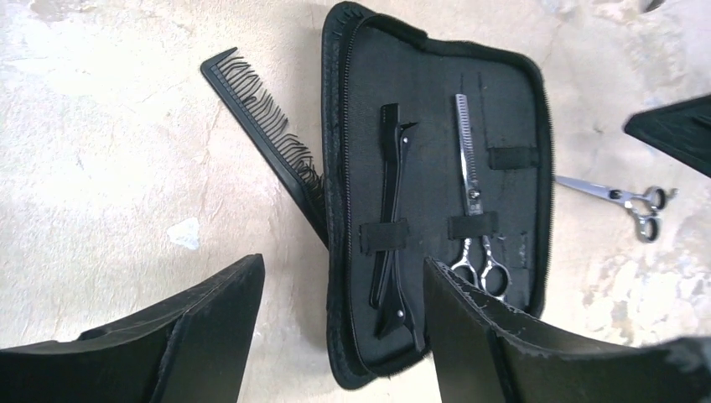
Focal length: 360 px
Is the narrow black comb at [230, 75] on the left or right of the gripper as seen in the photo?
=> Left.
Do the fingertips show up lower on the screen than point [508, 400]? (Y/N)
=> N.
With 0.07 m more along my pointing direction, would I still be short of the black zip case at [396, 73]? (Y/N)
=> Y.
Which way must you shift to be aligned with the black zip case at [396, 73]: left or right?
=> Right.
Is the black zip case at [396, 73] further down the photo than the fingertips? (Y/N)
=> N.
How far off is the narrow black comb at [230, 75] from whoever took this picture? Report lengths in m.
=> 0.203 m.
